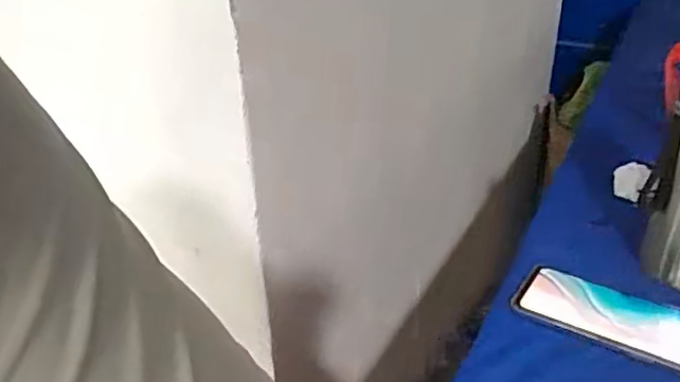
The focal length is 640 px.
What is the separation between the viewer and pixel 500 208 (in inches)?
57.95

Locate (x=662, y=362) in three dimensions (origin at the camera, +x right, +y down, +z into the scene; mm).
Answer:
(260, 139, 514)

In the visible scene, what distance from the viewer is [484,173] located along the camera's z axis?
1425 mm

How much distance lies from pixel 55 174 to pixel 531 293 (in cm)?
47.1

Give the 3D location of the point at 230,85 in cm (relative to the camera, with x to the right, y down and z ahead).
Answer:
(-10.9, -10.5, 63.4)

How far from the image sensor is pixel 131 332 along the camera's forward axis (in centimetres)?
20.3

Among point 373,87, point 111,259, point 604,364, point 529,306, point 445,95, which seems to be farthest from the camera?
point 445,95

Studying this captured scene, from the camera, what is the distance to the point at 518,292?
0.580 m

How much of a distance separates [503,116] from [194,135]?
0.860m

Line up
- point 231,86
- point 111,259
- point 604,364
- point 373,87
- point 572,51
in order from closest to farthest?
point 111,259 → point 604,364 → point 231,86 → point 373,87 → point 572,51

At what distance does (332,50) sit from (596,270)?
35.1 cm

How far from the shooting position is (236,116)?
25.83 inches

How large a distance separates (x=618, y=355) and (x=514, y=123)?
91.4 centimetres

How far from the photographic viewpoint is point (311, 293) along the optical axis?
3.180ft

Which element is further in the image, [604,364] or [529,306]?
[529,306]

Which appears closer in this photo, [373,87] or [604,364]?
[604,364]

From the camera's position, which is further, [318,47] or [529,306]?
[318,47]

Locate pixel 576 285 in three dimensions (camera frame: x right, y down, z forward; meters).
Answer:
(0.218, 0.087, 0.588)

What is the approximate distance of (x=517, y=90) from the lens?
4.388 ft

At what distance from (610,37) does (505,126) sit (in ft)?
1.890

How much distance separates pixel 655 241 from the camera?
593 mm

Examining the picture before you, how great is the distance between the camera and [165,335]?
8.77 inches

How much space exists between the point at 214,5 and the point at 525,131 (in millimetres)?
992
